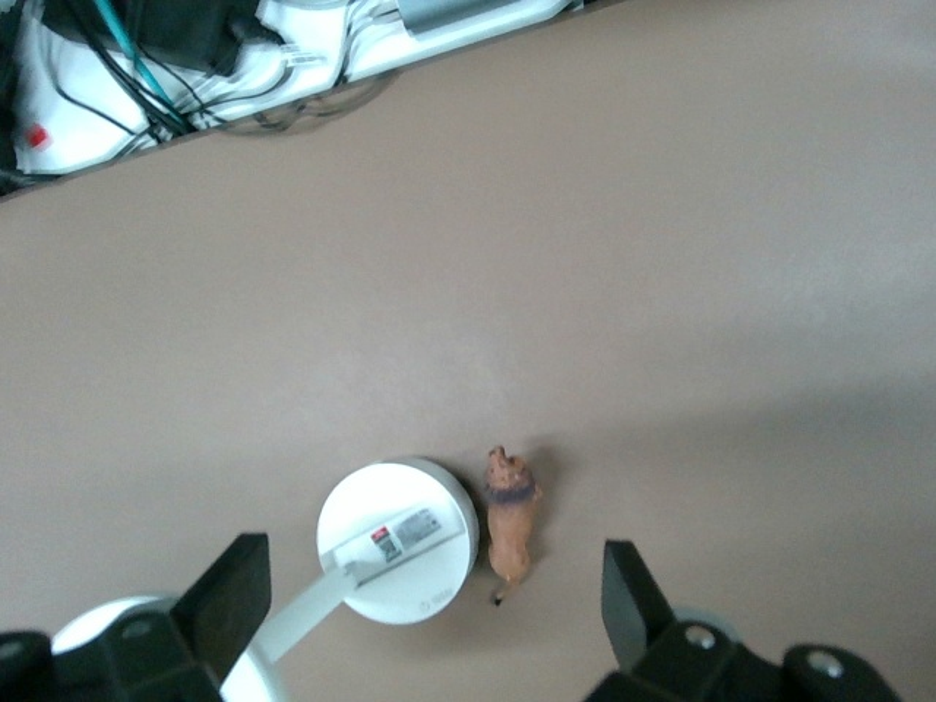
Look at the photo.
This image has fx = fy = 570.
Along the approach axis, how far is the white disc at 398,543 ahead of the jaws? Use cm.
25.2 cm

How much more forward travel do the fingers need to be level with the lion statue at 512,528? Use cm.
20.9 cm

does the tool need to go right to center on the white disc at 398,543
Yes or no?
No

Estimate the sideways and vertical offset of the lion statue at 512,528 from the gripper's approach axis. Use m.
Right by 0.037 m, down by 0.071 m

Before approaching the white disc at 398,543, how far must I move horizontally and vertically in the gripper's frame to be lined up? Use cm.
Left by 4.6 cm, down by 10.0 cm

